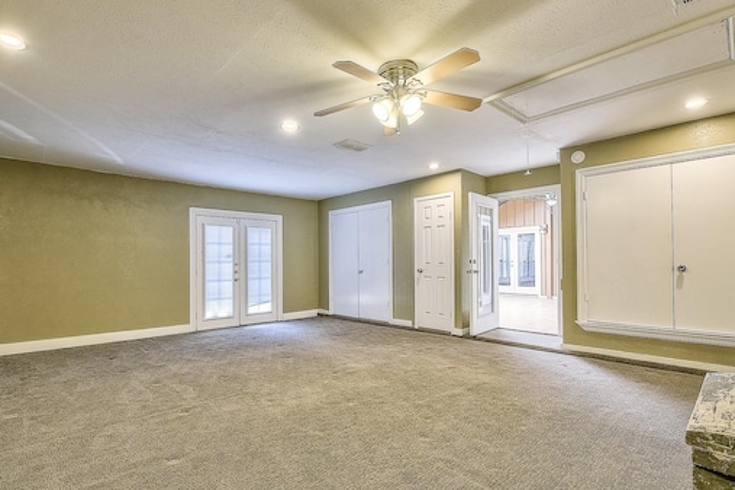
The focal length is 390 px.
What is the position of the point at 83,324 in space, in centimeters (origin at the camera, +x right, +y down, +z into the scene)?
(-396, 110, 516)

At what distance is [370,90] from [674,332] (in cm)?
386

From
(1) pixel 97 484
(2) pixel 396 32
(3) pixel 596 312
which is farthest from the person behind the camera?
(3) pixel 596 312

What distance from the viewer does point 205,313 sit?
6.41 m

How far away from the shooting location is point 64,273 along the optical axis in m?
5.08

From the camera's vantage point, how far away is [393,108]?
2.81 metres

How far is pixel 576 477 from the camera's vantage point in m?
2.01

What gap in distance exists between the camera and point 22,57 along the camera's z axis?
2499 mm

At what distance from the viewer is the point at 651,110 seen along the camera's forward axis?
150 inches

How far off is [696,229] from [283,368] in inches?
172

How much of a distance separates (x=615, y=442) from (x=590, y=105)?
2766 mm

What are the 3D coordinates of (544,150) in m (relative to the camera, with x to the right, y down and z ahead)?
(2.18, -1.17, 5.05)

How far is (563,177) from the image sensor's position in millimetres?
4942

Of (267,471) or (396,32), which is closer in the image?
(267,471)

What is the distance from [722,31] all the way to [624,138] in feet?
6.72

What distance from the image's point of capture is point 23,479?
1.89 meters

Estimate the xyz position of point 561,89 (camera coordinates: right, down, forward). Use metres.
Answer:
(1.56, -1.25, 3.32)

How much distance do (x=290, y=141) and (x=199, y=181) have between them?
8.81ft

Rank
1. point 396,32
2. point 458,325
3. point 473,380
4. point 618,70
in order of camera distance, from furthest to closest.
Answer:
point 458,325
point 473,380
point 618,70
point 396,32

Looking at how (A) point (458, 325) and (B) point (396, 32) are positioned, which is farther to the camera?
(A) point (458, 325)

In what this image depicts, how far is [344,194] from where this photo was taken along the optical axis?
7.75 meters

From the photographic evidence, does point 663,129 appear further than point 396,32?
Yes

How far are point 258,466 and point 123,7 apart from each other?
102 inches
